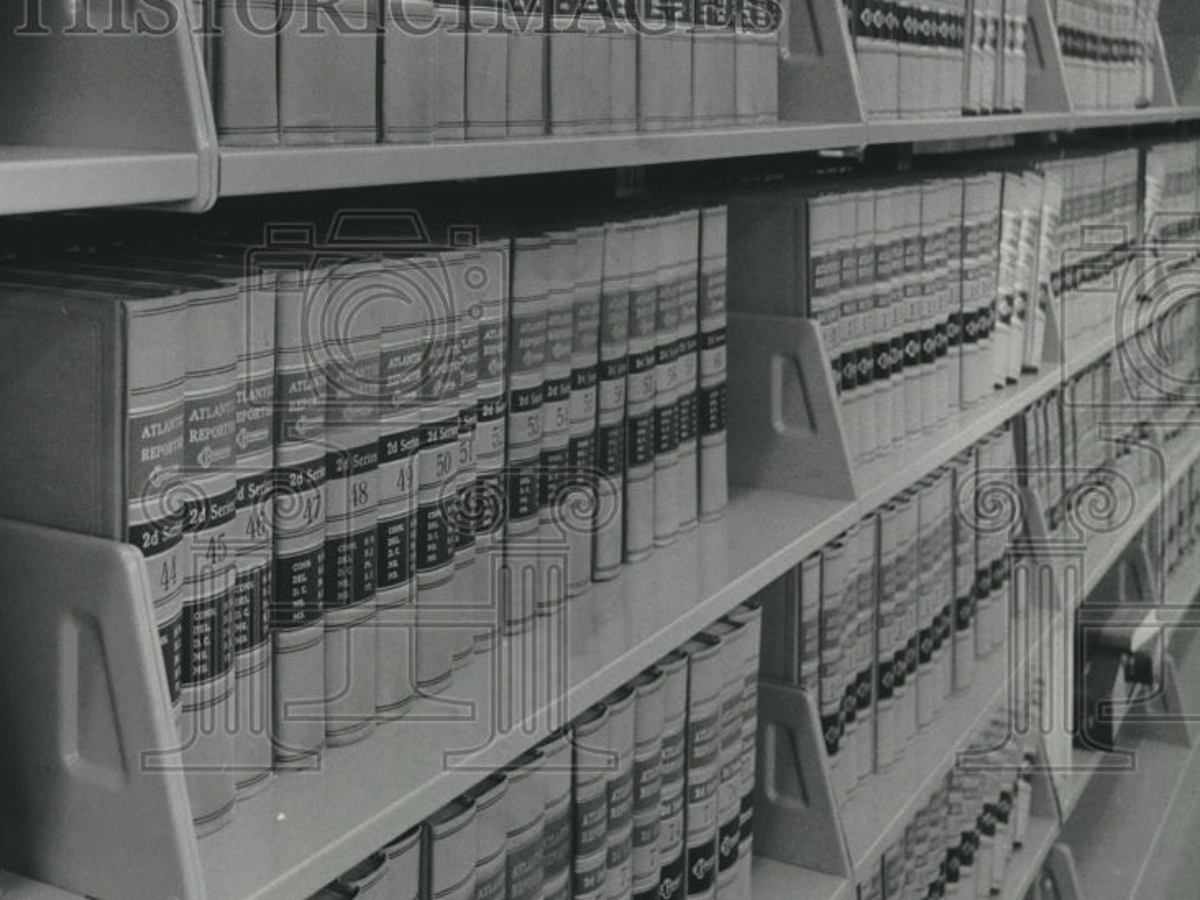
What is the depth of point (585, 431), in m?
1.289
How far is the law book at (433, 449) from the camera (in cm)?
109.8
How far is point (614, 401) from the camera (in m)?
1.329
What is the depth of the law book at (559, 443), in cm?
125.1
